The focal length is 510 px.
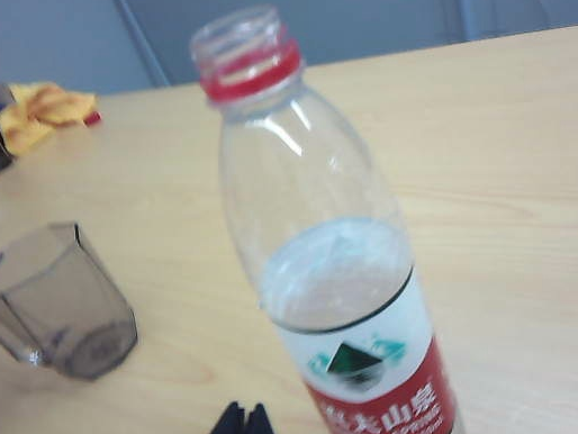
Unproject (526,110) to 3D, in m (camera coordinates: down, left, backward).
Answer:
(-0.103, -0.230, -0.495)

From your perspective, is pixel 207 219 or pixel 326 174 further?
pixel 207 219

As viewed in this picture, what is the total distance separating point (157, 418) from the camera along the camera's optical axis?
33.8 centimetres

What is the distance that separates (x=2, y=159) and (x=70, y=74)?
61.48 inches

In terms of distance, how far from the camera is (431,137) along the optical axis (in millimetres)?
517

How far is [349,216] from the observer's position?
0.541 feet

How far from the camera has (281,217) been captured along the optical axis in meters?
0.163

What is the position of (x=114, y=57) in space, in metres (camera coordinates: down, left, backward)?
(-0.772, 0.848, -2.522)

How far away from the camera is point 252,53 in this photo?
146 millimetres

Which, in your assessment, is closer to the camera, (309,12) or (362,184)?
(362,184)

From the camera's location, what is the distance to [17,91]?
3.350 ft

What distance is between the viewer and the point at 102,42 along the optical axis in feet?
8.114

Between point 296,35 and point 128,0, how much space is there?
908mm

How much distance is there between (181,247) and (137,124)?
0.474 m

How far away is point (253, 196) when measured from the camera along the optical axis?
163mm

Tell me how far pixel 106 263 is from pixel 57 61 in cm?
209.9

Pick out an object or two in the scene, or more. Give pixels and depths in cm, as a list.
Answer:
- yellow cloth (42, 109): 103.5 cm
- bottle (324, 262): 16.7 cm

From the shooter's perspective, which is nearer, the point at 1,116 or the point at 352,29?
the point at 1,116
